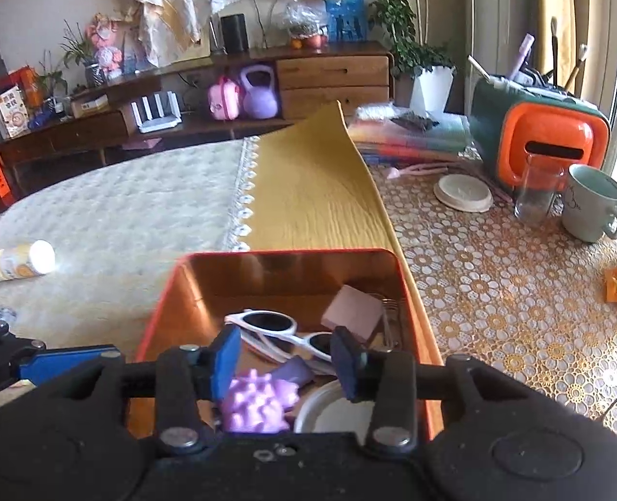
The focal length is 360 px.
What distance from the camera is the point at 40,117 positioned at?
170.8 centimetres

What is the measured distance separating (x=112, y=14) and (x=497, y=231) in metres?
2.16

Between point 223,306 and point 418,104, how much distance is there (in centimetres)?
150.4

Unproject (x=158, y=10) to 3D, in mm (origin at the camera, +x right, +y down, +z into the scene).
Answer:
(-741, -1224, 1411)

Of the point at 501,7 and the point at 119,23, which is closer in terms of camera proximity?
the point at 501,7

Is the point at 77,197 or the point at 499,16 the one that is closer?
the point at 77,197

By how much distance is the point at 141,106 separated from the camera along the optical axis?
5.575 ft

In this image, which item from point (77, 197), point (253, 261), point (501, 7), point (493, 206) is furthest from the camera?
point (501, 7)

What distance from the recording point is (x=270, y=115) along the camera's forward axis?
1.61 m

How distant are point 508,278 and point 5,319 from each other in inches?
22.26

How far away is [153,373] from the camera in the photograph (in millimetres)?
81

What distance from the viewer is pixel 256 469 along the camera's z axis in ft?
0.16

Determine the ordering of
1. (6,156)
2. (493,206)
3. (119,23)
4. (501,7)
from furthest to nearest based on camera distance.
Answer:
(6,156), (119,23), (501,7), (493,206)

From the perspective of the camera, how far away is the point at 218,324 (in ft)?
1.03

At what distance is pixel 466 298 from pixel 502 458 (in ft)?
0.98

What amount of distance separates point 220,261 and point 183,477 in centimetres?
25.8

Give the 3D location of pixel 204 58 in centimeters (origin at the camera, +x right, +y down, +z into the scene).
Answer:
(-52.7, -100.2, 162.0)

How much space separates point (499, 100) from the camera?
0.39 metres

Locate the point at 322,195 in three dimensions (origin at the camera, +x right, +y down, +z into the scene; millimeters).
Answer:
(19, -72, 468)

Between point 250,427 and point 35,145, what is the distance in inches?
93.29

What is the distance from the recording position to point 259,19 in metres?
1.60

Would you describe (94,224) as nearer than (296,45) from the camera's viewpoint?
Yes

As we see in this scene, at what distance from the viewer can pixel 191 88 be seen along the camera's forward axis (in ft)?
5.95
